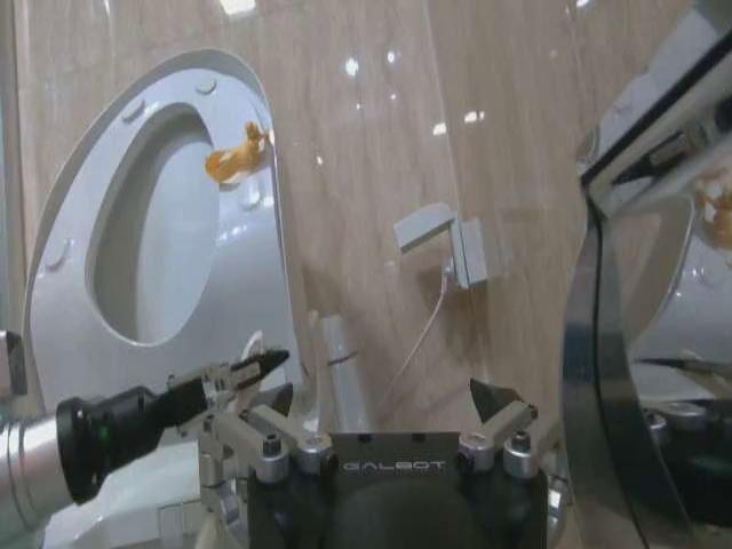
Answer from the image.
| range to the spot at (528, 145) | 364 mm |
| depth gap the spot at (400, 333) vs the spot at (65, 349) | 279 mm |
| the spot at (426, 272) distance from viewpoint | 752 mm |
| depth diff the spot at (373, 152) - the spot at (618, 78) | 575 mm |
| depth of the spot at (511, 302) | 501 mm |
